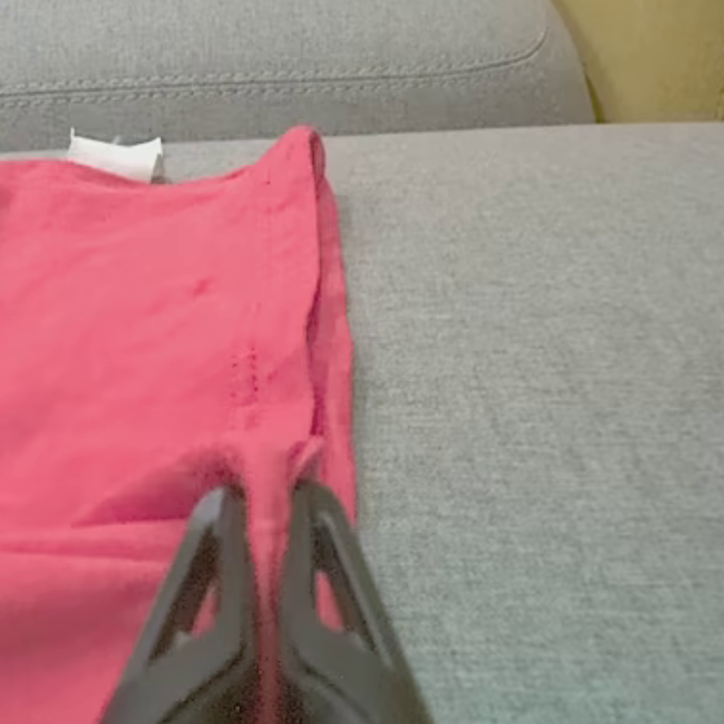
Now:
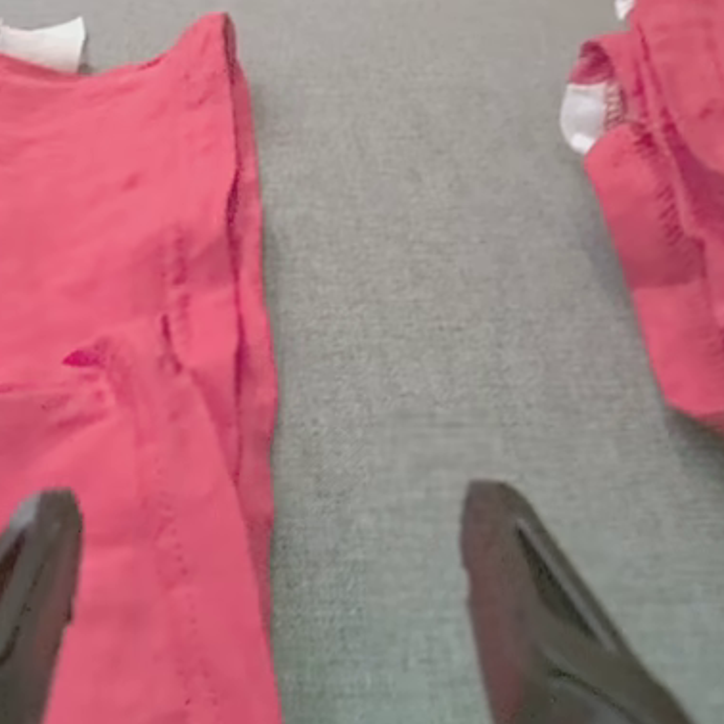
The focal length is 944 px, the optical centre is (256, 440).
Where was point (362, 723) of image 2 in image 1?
out of view
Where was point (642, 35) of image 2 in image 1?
out of view
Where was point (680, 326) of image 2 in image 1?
out of view
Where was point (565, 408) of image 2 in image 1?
out of view
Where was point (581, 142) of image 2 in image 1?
out of view
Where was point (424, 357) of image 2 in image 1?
out of view
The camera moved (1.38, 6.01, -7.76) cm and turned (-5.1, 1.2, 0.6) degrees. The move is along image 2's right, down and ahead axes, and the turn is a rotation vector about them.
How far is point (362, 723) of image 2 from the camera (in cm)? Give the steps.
In image 1: out of view, so can't triangulate
Estimated depth ~ 16.1 cm
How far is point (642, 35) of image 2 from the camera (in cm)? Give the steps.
In image 1: out of view, so can't triangulate
Estimated depth ~ 23.4 cm
